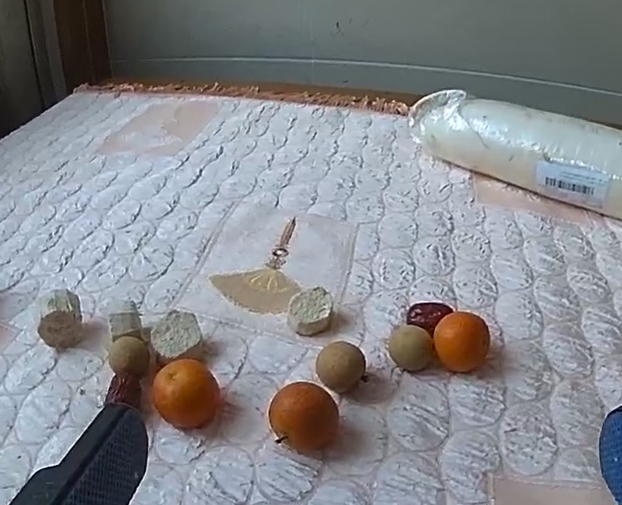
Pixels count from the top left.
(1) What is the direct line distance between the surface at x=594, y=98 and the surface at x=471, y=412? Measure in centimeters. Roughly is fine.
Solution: around 65 cm
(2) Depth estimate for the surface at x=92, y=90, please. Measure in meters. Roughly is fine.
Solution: around 0.71 m
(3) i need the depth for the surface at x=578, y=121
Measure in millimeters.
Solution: around 400 mm
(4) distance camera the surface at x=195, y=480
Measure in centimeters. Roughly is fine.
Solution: around 24 cm
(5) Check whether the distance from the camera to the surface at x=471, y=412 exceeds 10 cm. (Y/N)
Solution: Y
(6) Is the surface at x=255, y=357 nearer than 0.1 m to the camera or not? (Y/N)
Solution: N
